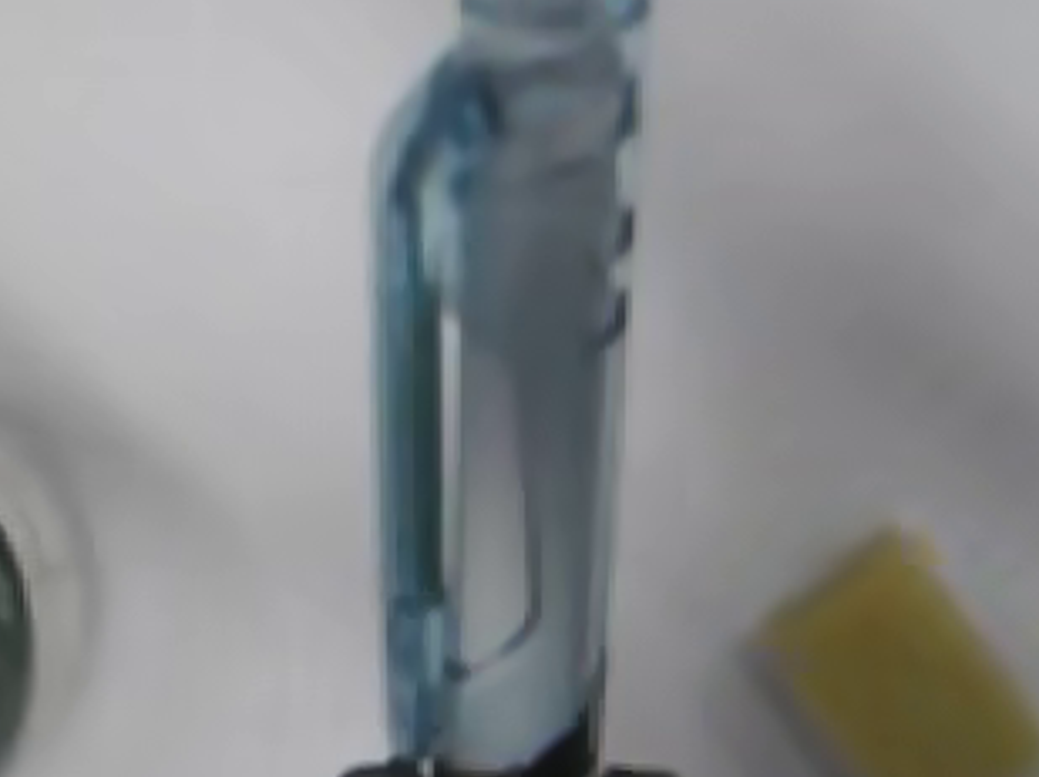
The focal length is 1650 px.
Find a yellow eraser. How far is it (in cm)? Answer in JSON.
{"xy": [886, 671], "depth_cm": 21.3}
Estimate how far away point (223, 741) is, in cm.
23.5
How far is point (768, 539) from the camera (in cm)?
22.2
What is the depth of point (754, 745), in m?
0.23
